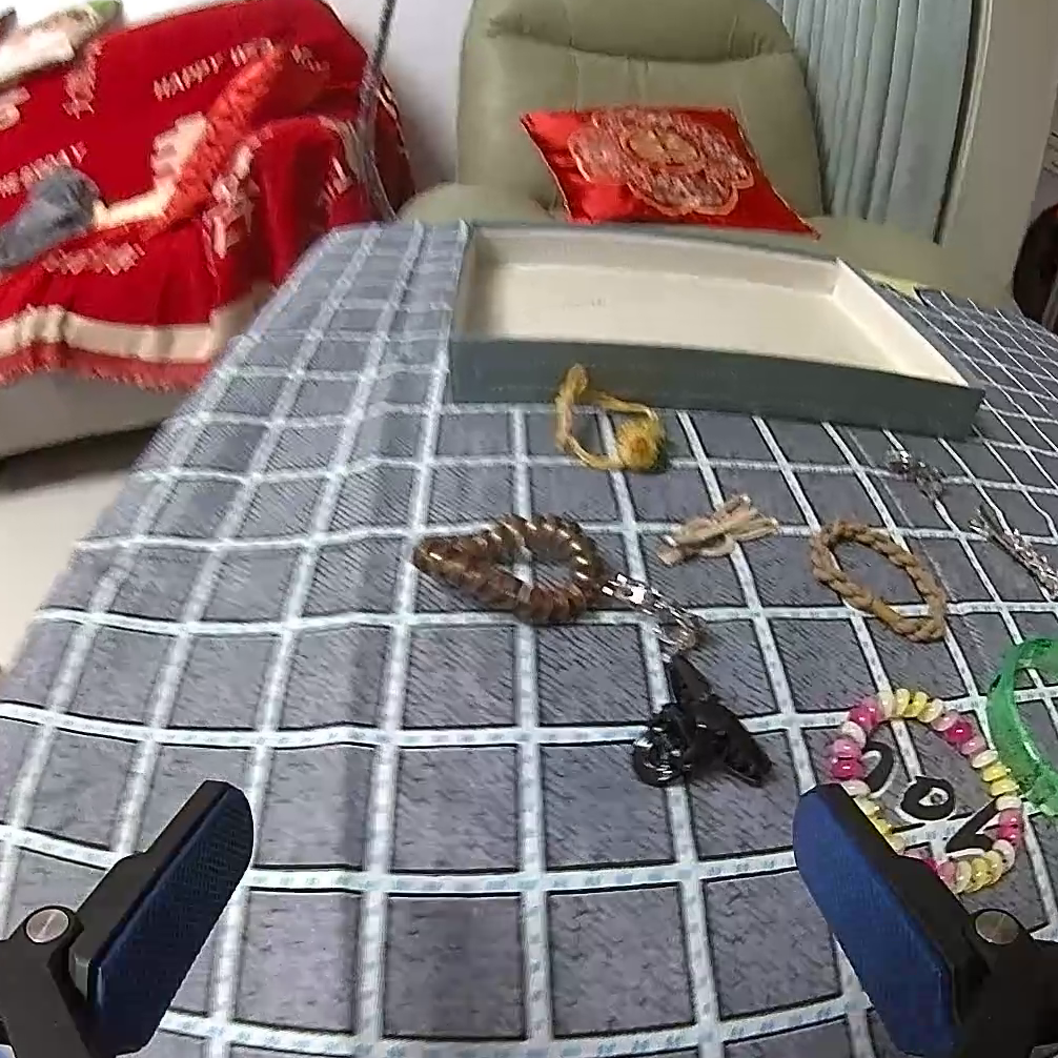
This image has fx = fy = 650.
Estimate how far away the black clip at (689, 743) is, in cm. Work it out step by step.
True span: about 2.9 cm
Endpoints: (643, 782), (728, 710)
Span in the image = sqrt((728 - 643)^2 + (782 - 710)^2) = 111 px
Depth = focal length * true span / span in the image = 650 * 2.9 / 111 = 17.0 cm
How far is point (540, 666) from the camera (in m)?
0.193
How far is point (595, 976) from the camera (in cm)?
13.2
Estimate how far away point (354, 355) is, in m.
0.328
